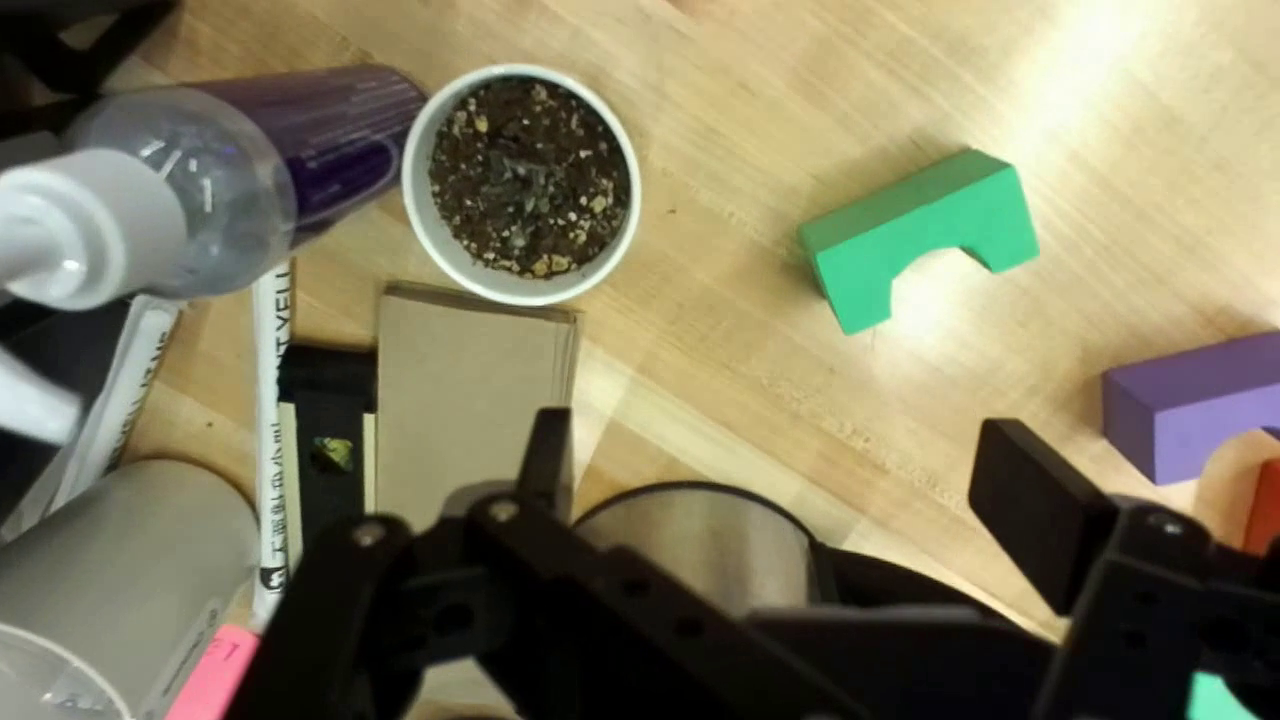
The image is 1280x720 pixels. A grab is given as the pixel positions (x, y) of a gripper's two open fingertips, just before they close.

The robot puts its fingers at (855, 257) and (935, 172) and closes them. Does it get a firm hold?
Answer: No

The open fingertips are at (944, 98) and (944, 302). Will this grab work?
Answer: Yes

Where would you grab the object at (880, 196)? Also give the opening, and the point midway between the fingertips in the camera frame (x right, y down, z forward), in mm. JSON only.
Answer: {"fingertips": [[828, 320], [975, 133]], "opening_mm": 90, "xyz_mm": [104, -52, 295]}

